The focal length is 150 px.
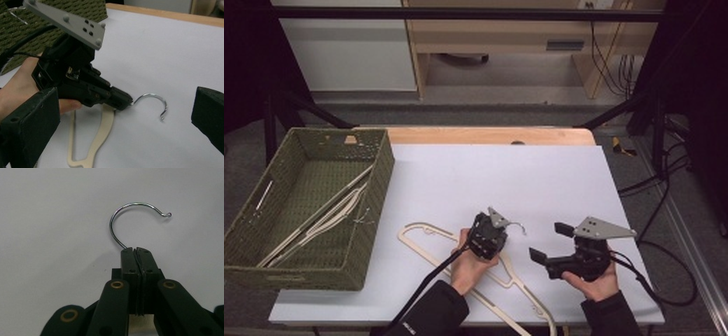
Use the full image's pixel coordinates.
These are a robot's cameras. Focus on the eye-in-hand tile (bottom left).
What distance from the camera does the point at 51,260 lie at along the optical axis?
4.58 inches

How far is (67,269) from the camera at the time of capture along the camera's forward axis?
113 millimetres

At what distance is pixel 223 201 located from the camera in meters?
0.139

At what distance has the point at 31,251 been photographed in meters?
0.120

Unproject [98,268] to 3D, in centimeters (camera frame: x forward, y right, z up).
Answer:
(11.3, -1.0, -1.2)

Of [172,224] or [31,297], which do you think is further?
[172,224]

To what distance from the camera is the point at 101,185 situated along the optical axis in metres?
0.149

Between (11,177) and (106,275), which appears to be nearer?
(106,275)

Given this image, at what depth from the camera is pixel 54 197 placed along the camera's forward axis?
143mm

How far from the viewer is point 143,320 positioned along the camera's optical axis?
93 mm

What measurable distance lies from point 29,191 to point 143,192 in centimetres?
10.8

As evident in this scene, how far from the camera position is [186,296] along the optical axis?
0.194 feet

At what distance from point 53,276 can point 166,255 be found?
85 mm

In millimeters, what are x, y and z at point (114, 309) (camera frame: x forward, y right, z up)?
(53, 1, -20)

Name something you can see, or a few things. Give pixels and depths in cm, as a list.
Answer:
- hook (139,203): 13.8 cm

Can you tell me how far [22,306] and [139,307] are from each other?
0.256 ft
